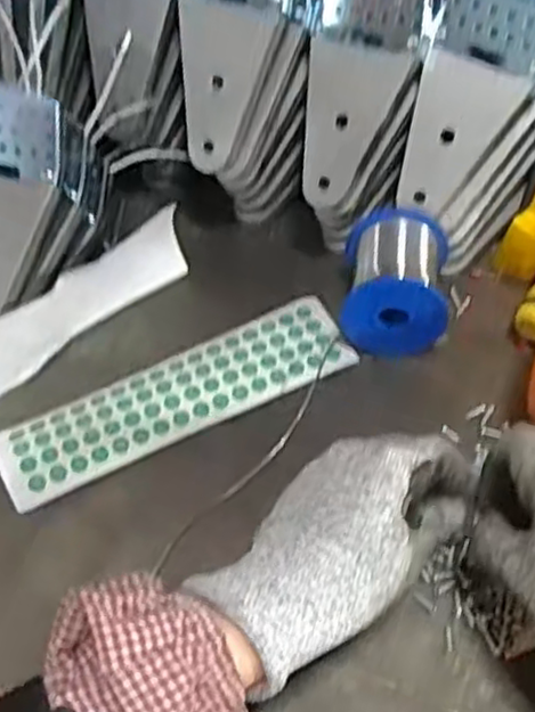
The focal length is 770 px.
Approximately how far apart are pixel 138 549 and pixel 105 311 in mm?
167

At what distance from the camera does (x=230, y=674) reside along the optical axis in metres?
0.283

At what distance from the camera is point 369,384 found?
0.474 metres

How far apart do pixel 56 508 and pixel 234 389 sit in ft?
0.414

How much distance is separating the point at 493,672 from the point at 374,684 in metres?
0.060

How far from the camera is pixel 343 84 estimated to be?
486mm

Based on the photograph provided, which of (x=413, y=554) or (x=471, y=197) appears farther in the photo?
(x=471, y=197)

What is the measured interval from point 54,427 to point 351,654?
22.0cm

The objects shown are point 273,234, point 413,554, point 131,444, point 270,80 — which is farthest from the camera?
point 273,234

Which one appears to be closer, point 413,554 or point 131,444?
point 413,554

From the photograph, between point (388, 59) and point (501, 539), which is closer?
point (501, 539)

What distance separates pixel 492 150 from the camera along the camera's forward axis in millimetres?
475

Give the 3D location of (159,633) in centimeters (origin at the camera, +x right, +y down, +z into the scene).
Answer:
(-4.1, 10.5, 27.6)

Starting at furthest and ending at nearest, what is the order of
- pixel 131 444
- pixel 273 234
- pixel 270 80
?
pixel 273 234 → pixel 270 80 → pixel 131 444

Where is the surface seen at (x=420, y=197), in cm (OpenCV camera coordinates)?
(9.3, -9.3, 48.2)

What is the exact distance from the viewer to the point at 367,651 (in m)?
0.375

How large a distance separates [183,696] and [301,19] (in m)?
0.396

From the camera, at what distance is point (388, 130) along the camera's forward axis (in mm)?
491

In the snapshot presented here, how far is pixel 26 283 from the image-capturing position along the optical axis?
1.549 ft

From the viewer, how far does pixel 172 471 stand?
1.446 feet

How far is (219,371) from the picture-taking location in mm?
480

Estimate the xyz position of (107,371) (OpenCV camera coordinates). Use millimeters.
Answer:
(-104, 13, 510)

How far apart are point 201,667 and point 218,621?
0.020 m
